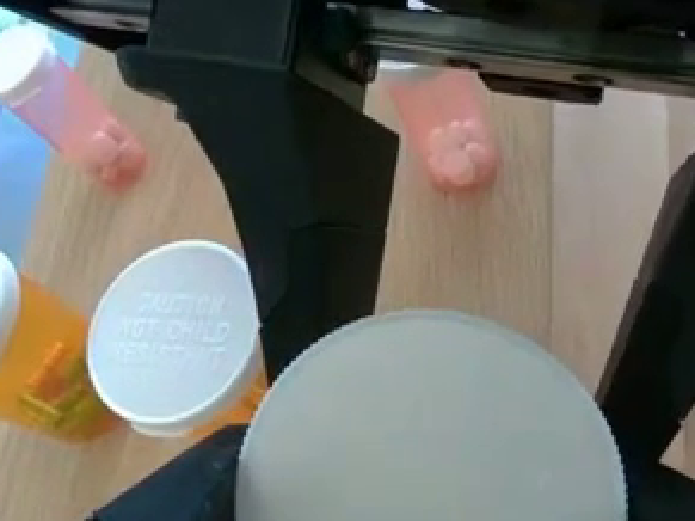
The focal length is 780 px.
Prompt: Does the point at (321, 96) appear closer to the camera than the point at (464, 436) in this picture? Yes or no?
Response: no

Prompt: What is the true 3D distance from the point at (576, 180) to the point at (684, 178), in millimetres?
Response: 307

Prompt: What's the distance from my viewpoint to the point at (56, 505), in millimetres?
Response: 249

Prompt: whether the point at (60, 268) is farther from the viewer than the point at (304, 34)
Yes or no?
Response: yes

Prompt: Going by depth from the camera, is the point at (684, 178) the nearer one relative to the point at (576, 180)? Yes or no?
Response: yes

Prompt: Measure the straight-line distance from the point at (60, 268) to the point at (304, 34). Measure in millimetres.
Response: 210

